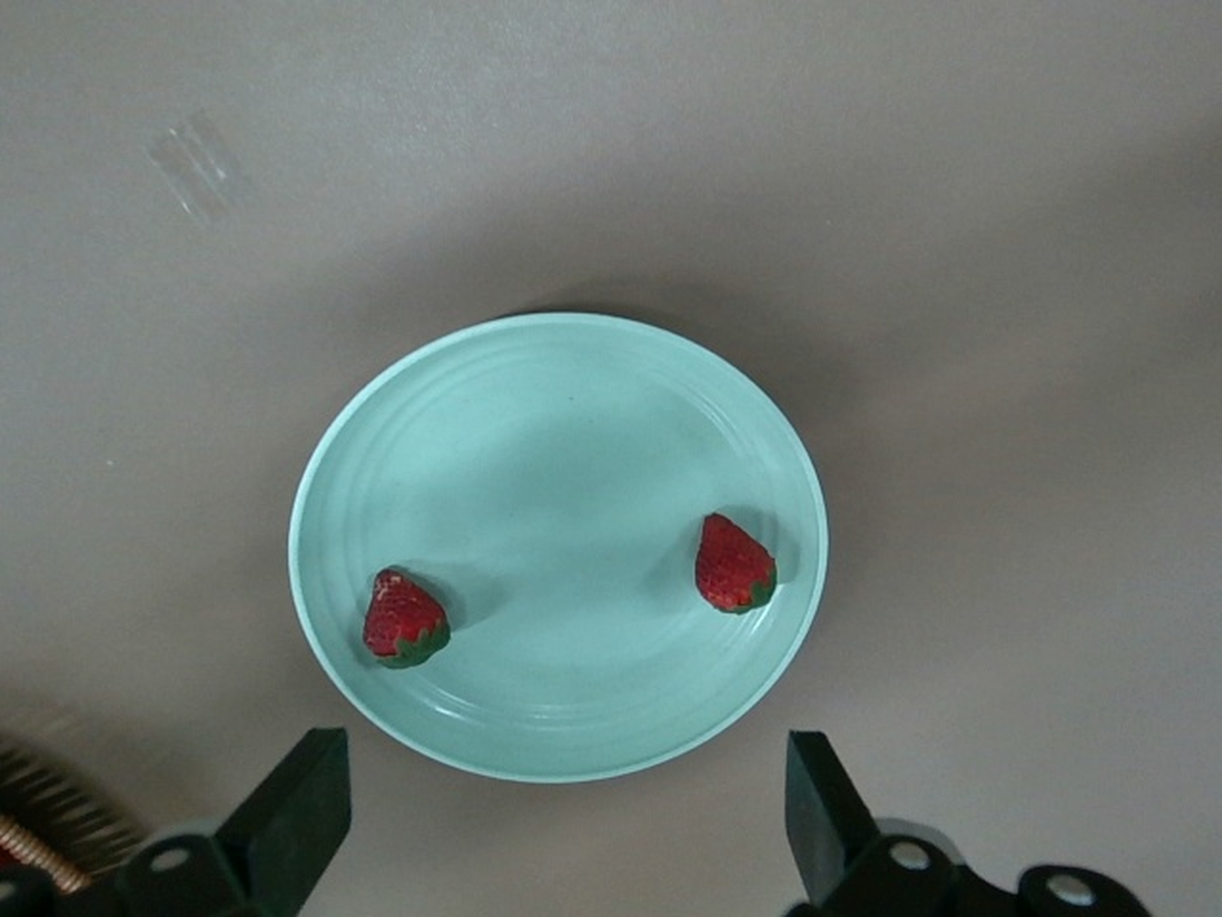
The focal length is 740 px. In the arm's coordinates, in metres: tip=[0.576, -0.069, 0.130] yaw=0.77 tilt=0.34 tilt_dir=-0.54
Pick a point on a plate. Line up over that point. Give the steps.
Plate: at (556, 461)
Where the gripper would land: (557, 492)
Error right in the image: about 0.001 m
Error up in the image: about 0.012 m
Image right, in the arm's axes = (cos(yaw), sin(yaw)) = (cos(0.77), sin(0.77)) = (0.718, 0.696)
Image up, in the arm's axes = (-sin(yaw), cos(yaw)) = (-0.696, 0.718)
Move = error right * image right + error up * image up = 0.001 * (0.718, 0.696) + 0.012 * (-0.696, 0.718) = (-0.008, 0.009) m
Target = tip + move = (0.576, -0.069) + (-0.008, 0.009) = (0.568, -0.060) m
Distance to move = sqrt((-0.008)^2 + 0.009^2) = 0.012 m
Already lined up (within 0.02 m)? 0.012 < 0.02, so yes
